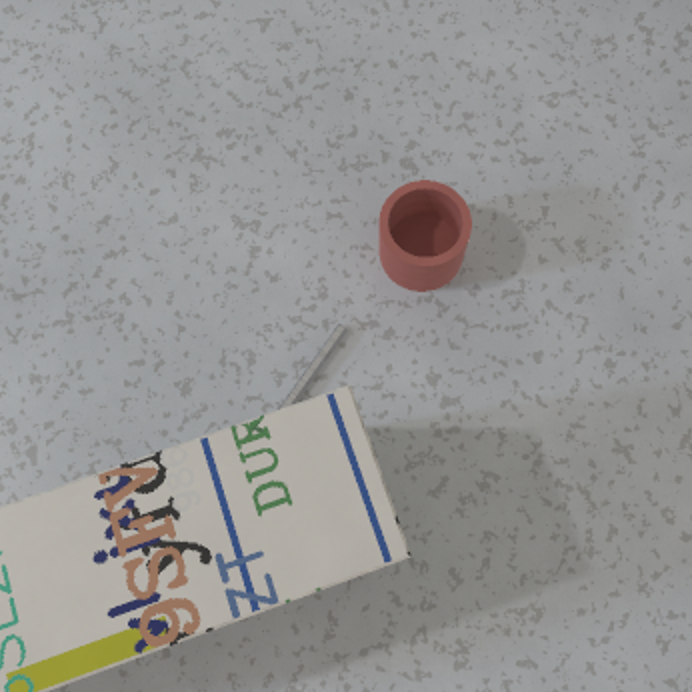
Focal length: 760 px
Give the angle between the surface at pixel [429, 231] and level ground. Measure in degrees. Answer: roughly 0°
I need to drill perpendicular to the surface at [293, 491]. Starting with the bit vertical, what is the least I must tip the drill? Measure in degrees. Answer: roughly 0°
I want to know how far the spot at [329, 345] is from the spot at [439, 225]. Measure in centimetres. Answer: roughly 6.1 centimeters
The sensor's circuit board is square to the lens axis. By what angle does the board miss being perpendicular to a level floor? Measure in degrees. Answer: roughly 74°
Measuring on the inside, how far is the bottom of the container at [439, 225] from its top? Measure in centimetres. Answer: roughly 2.0 centimeters
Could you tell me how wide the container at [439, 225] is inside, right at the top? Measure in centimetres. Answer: roughly 2.6 centimeters
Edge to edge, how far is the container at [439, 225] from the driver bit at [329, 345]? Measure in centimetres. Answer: roughly 2.6 centimeters
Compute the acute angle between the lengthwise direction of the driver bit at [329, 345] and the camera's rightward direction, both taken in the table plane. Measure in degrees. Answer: roughly 56°
